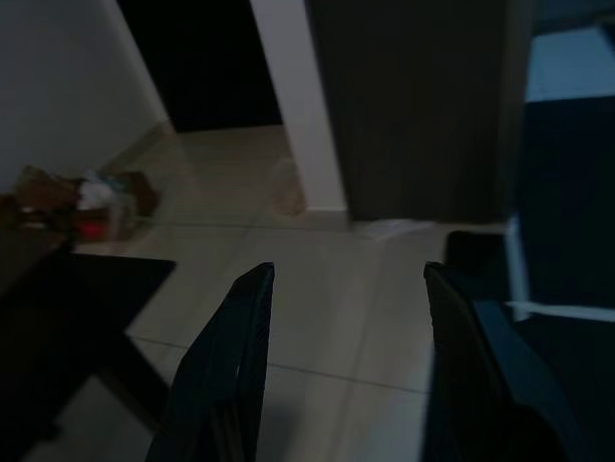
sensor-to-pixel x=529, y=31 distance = 34.7 inches
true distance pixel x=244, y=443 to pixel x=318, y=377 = 37.2 inches
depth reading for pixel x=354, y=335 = 40.4 inches
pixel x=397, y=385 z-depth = 35.5 inches
